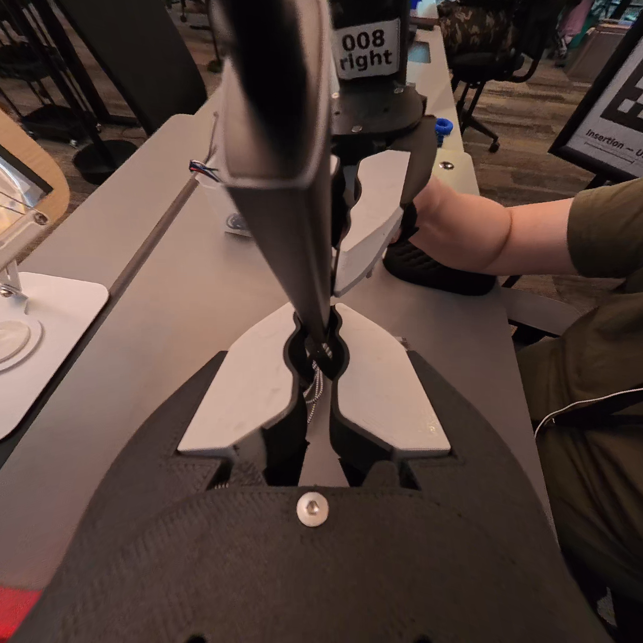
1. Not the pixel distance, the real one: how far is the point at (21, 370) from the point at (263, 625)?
A string stretched from the point at (21, 370) to the point at (263, 625) would measure 464 millimeters.
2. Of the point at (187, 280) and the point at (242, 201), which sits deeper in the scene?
Of the point at (187, 280) and the point at (242, 201), the one with the larger depth is the point at (187, 280).
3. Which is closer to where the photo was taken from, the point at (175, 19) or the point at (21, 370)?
Between the point at (175, 19) and the point at (21, 370), the one more in the foreground is the point at (21, 370).
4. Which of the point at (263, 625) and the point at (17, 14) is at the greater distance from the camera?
Between the point at (263, 625) and the point at (17, 14), the more distant from the lens is the point at (17, 14).
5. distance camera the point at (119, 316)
The camera sees the point at (119, 316) at a depth of 380 millimeters.
